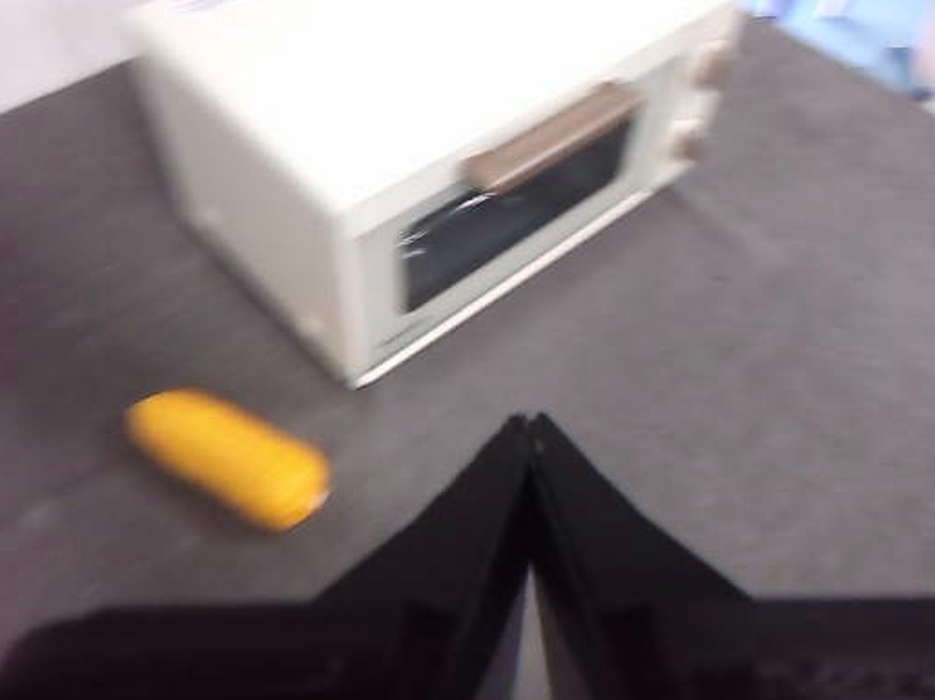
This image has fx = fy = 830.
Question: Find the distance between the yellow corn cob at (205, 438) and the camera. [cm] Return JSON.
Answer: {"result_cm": 50.2}

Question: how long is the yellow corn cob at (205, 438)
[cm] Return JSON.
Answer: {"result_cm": 13.6}

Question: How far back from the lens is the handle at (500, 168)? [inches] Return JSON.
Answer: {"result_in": 17.9}

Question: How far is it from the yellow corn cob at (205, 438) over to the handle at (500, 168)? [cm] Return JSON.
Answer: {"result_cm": 24.3}

